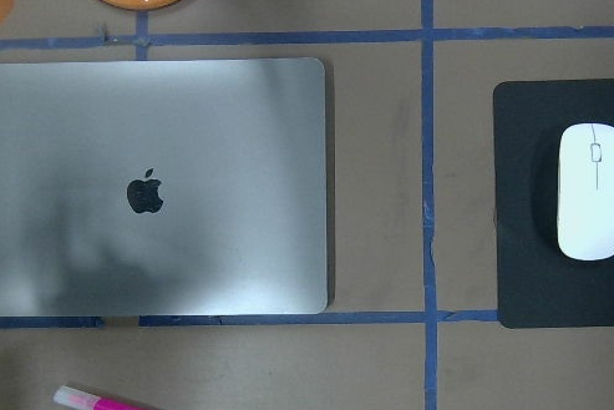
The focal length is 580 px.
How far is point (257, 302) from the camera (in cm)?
48.9
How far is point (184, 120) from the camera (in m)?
0.486
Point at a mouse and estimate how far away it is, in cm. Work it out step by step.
Location: (594, 172)
Edge pixels: (594, 123), (594, 259)
Apparent span = 259 - 123 = 136 px
Real span: about 11.1 cm
Depth = focal length * real span / apparent span = 580 * 11.1 / 136 = 47.3 cm
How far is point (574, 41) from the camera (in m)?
0.488
